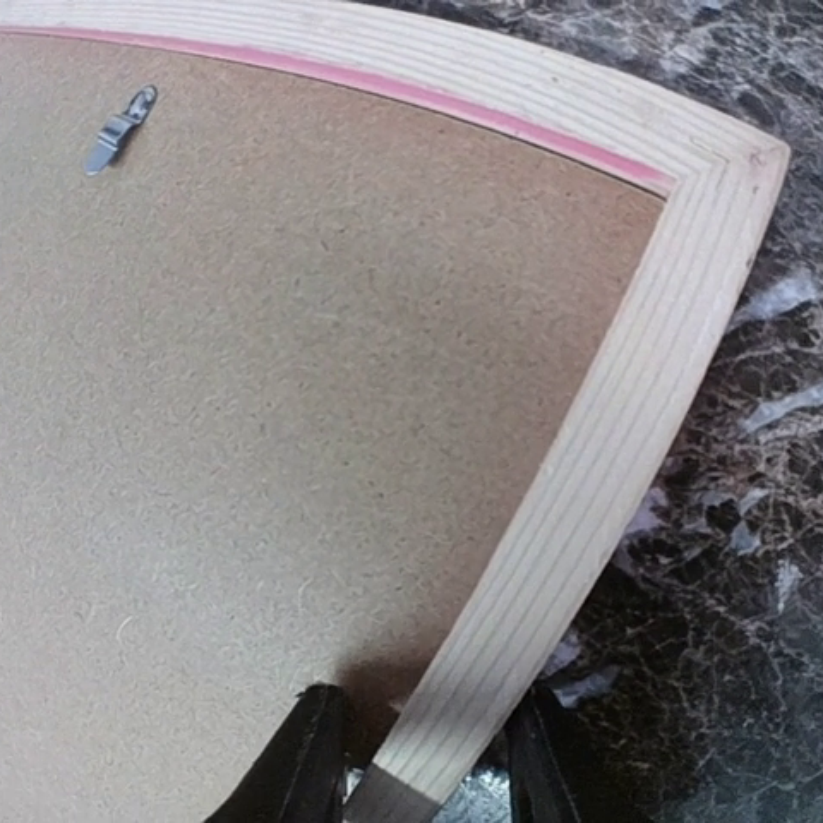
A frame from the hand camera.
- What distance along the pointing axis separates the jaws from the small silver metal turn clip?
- About 0.073 m, forward only.
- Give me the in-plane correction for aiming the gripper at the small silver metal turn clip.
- The offset is 0.073 m to the left and 0.099 m up.
